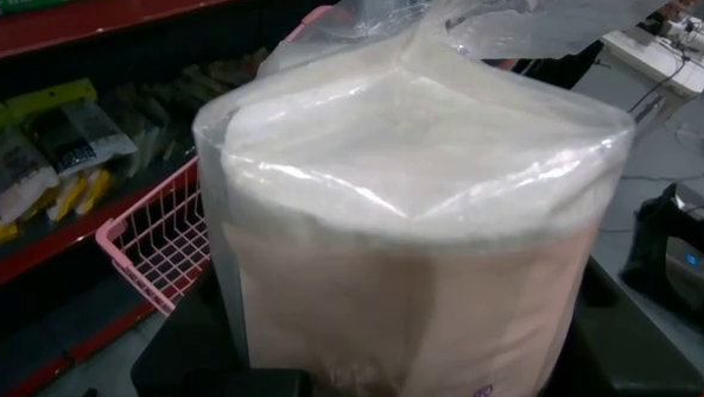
1. Work out which of pixel (680, 127) and pixel (94, 24) is closer to the camera.
(A) pixel (680, 127)
(B) pixel (94, 24)
(B)
2. Please report the distance between the lens and pixel (67, 335).
(A) 0.560 metres
(B) 0.166 metres
(C) 1.028 metres
(D) 0.305 metres
(C)
3. Please report the distance between the lens and pixel (122, 187).
(A) 2.896 metres
(B) 0.451 metres
(C) 1.558 metres
(D) 0.838 metres
(D)
4. Quick one: depth of pixel (58, 314)?
(A) 1.707 metres
(B) 0.639 metres
(C) 1.045 metres
(C)
5. I need to know: is pixel (115, 174) over 0.49 metres from the camera?
(A) No
(B) Yes
(B)
6. Distance of pixel (674, 315) from the lens?
(A) 1.491 metres
(B) 2.280 metres
(A)
7. What's the straight distance from pixel (680, 127) over to pixel (94, 24)?
(A) 1.408 metres
(B) 2.823 metres
(B)
